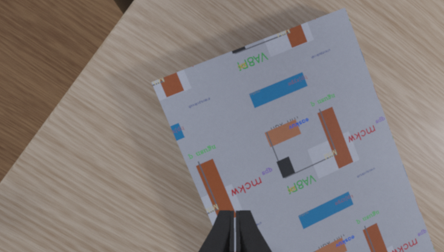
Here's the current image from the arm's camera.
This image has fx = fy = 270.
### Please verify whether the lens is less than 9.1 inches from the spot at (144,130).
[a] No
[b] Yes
[b] Yes

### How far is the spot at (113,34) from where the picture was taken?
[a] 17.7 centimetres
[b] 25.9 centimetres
[a] 17.7 centimetres

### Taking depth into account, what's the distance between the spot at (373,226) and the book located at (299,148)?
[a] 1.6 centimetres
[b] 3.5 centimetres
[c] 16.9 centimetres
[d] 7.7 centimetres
[d] 7.7 centimetres

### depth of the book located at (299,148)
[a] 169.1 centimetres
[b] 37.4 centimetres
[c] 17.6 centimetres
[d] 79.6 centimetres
[c] 17.6 centimetres

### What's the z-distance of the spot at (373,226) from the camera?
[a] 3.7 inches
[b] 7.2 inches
[b] 7.2 inches

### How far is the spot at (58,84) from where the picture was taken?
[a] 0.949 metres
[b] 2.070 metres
[a] 0.949 metres

